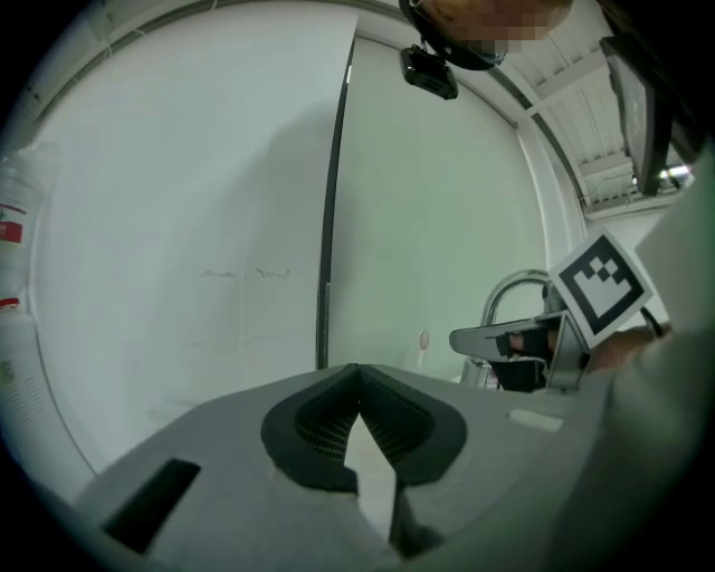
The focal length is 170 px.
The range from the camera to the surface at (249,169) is 18.1 centimetres.
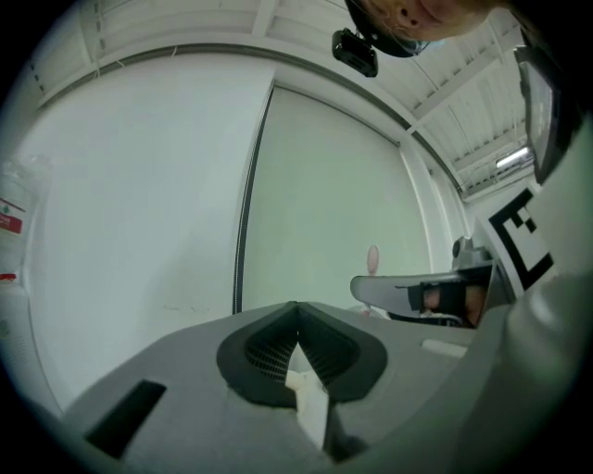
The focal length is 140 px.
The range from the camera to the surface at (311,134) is 74.6 centimetres.
